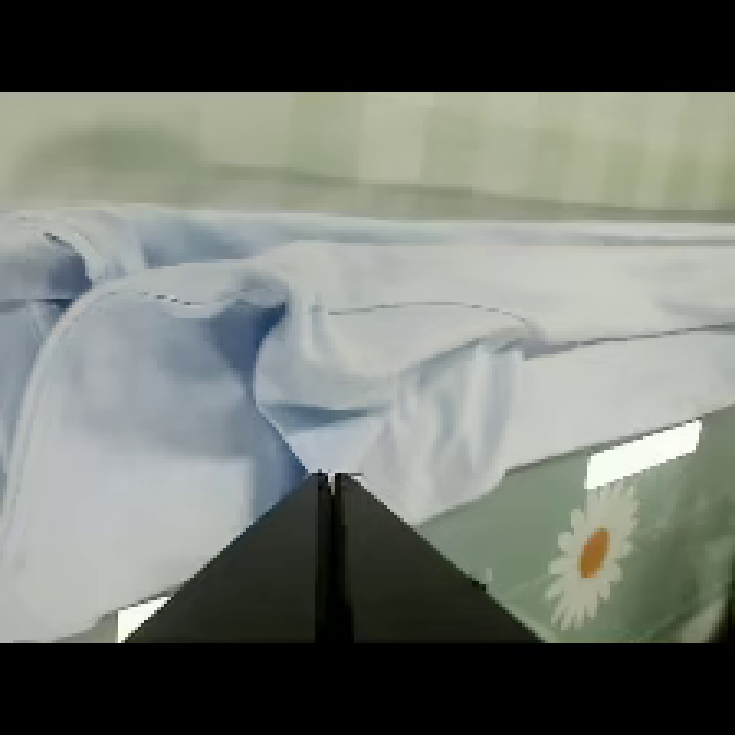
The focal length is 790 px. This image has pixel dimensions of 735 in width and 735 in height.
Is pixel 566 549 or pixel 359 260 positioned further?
pixel 566 549

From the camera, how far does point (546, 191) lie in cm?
42.7

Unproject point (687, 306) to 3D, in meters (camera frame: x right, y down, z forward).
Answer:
(0.250, -0.053, 0.572)

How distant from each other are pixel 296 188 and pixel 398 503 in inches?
6.81

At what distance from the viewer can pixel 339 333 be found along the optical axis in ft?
1.133

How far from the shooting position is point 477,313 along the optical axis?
16.09 inches

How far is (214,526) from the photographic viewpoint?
0.332 metres

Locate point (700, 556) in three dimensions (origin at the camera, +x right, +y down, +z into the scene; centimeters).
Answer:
(32.5, 16.0, 71.6)

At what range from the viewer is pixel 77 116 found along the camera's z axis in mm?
253

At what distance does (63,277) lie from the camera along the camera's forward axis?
0.863 feet

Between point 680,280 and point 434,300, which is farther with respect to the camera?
point 680,280

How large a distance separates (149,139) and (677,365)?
45.1cm

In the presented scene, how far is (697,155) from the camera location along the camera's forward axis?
1.721 feet

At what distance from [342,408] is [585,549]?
0.290 metres

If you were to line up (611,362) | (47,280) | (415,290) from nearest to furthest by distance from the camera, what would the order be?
(47,280) < (415,290) < (611,362)

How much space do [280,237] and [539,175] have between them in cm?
17.4

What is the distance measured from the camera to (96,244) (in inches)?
10.49

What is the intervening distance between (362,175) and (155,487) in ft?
0.513

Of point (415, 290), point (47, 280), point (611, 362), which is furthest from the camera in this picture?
point (611, 362)

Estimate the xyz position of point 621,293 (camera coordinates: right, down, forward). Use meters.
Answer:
(0.179, -0.056, 0.506)

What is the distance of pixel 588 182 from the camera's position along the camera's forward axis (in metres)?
0.451

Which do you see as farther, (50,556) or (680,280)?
(680,280)

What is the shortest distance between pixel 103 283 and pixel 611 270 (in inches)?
13.23
